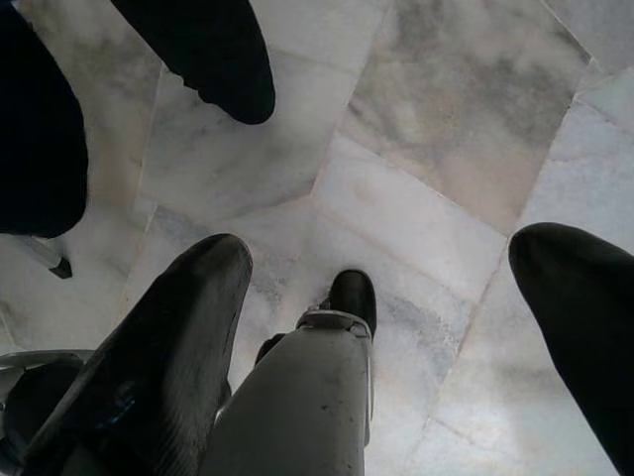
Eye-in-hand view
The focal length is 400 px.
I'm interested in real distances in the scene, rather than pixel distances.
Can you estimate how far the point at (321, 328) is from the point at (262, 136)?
380 mm
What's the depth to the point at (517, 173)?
573 mm
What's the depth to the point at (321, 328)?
301 mm
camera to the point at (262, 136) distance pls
598 mm
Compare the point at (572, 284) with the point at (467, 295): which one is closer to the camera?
the point at (572, 284)
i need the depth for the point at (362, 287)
557 mm
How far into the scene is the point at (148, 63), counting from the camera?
607 mm
